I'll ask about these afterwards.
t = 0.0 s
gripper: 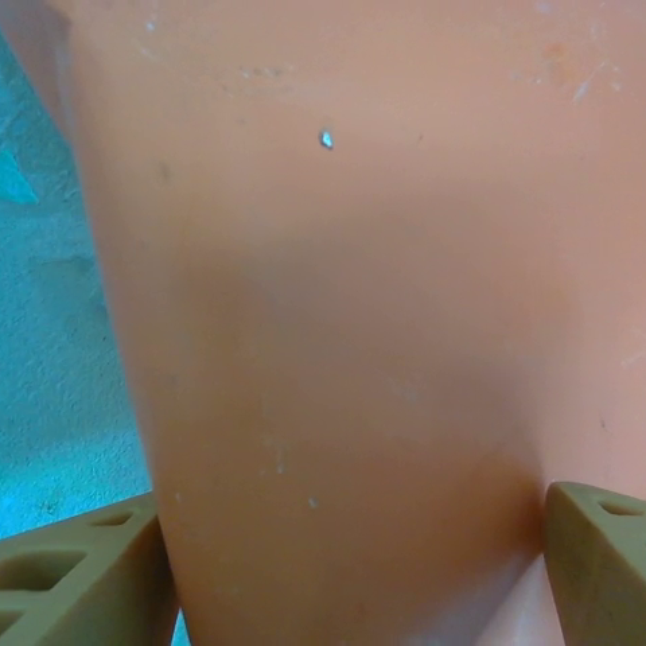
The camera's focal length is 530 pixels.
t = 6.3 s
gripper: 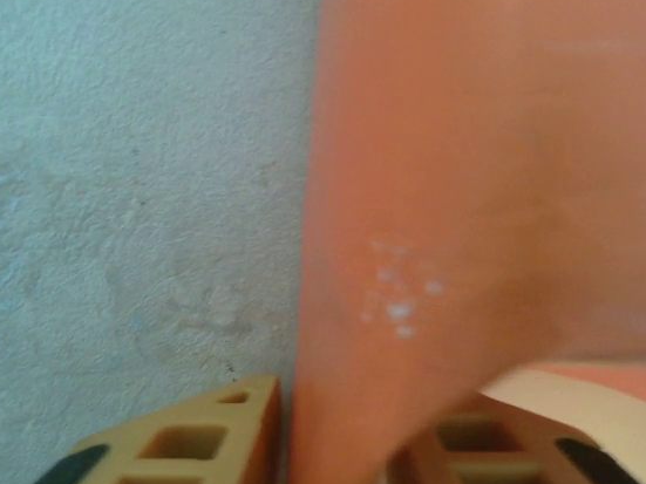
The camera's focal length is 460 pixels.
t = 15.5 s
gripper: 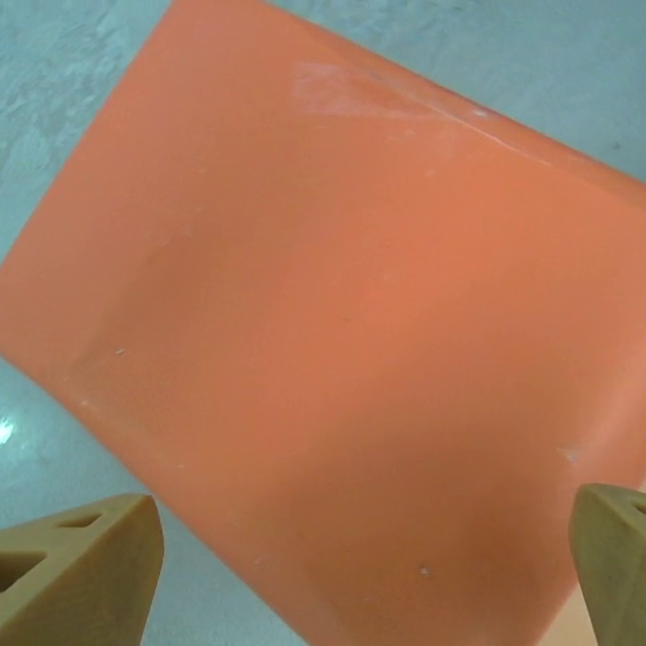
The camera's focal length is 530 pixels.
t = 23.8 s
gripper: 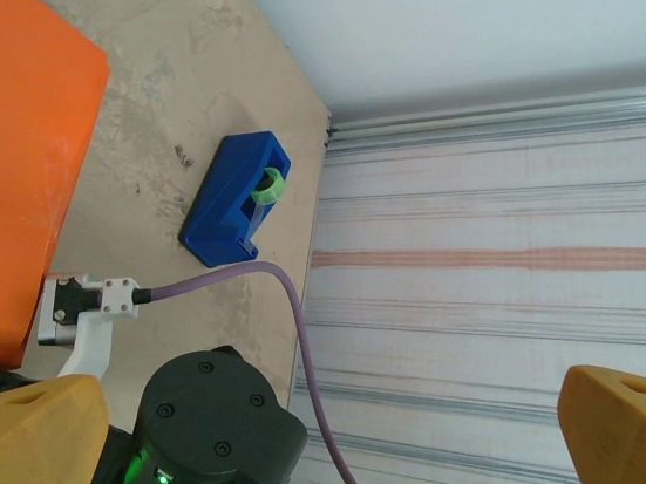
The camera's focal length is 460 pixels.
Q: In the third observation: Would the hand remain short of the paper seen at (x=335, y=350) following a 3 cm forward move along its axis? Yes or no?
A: yes
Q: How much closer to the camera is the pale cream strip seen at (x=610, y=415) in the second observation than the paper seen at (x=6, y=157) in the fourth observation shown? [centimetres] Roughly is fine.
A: 13
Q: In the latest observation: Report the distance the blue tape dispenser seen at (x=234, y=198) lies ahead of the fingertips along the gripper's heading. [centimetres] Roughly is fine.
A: 37
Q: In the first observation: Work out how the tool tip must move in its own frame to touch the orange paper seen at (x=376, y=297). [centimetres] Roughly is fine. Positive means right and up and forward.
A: [0, 4, 0]
